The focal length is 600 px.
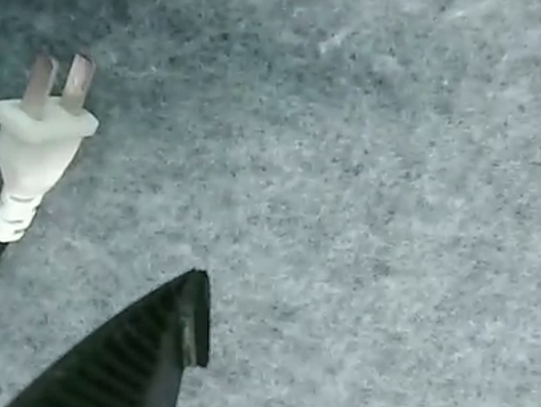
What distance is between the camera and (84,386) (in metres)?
0.094

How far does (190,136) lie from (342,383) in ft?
0.283

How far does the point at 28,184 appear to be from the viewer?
155 millimetres

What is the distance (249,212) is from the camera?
17.1cm

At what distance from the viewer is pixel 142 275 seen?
0.574 ft

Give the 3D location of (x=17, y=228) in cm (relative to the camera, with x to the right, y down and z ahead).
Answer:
(-6.9, 0.7, 16.5)

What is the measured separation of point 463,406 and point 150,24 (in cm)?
14.4

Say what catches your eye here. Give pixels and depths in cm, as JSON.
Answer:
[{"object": "loose white plug", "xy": [39, 140], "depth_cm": 14.7}]

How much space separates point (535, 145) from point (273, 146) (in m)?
0.073

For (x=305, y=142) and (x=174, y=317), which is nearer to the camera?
(x=174, y=317)

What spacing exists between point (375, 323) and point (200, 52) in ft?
0.304

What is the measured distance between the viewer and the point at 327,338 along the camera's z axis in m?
0.180

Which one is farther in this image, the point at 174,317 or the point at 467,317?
the point at 467,317

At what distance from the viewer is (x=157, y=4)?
159 millimetres

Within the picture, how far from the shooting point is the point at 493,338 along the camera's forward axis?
7.13 inches

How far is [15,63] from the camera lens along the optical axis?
0.162 m

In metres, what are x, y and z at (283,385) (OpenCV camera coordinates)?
(0.004, 0.054, 0.183)
